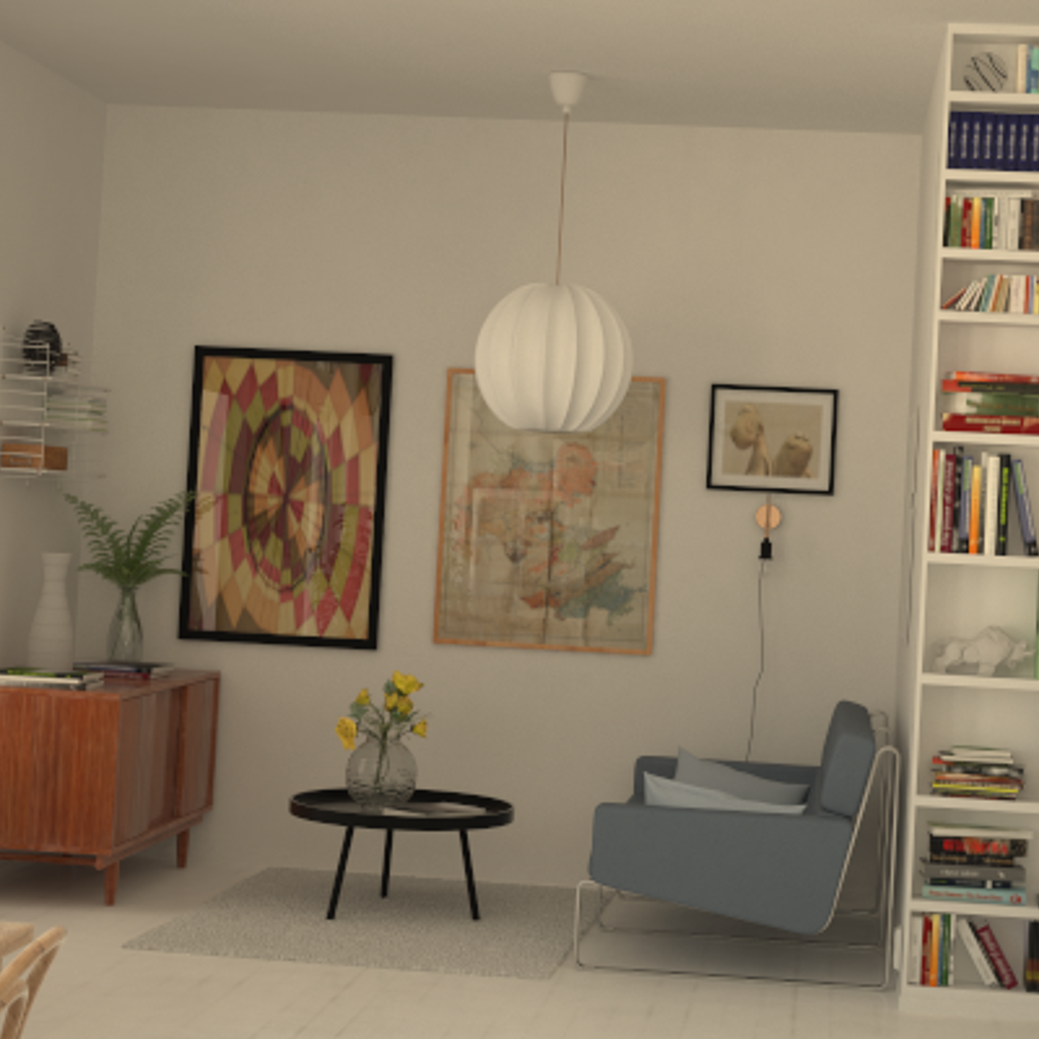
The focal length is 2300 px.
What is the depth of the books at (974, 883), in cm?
683.3
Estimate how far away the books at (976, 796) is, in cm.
681.2
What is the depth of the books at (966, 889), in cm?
683.0
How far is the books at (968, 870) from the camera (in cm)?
681.8
